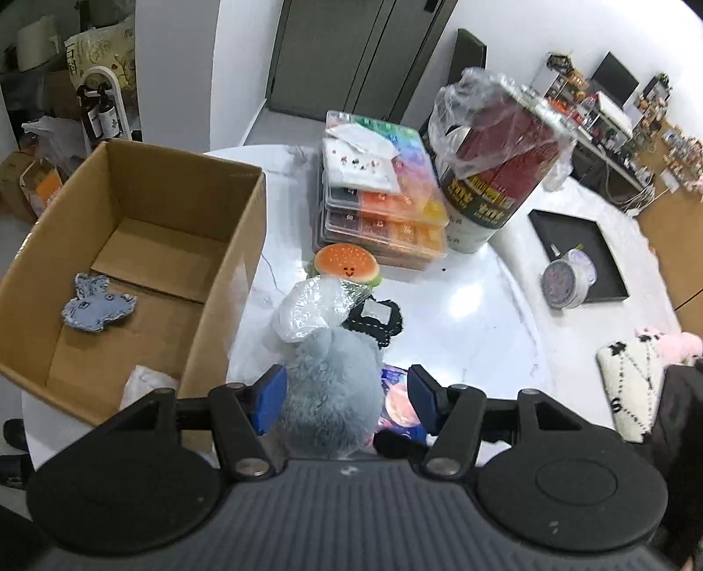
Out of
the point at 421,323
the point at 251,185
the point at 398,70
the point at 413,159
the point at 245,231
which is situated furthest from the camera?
the point at 398,70

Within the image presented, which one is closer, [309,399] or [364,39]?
[309,399]

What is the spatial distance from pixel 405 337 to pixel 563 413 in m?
0.235

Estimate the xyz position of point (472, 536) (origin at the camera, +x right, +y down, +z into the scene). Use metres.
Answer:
(0.020, 0.039, 0.039)

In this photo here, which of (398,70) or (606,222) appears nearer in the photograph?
(606,222)

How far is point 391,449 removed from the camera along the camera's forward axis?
0.553 ft

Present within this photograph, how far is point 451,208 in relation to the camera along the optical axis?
0.357m

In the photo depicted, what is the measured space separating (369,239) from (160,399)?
0.826ft

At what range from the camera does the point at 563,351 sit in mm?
718

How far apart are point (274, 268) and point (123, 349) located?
160 mm

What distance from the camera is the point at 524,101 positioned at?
23.2 cm

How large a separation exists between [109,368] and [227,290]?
130 mm

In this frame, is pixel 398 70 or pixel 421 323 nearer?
pixel 421 323

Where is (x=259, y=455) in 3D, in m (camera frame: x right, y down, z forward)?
(-0.019, 0.036, 0.064)

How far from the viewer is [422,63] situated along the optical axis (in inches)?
54.08

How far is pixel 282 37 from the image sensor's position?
1.283 meters

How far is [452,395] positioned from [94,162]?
0.978 feet

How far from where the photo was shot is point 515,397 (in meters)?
0.307

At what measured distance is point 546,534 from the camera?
36mm

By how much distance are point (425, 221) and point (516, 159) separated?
115 millimetres

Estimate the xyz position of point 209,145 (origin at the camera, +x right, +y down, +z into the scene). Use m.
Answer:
(-0.433, -0.465, 0.883)

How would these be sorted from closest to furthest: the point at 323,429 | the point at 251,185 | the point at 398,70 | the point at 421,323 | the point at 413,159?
the point at 323,429, the point at 251,185, the point at 421,323, the point at 413,159, the point at 398,70

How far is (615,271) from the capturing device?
0.958 metres
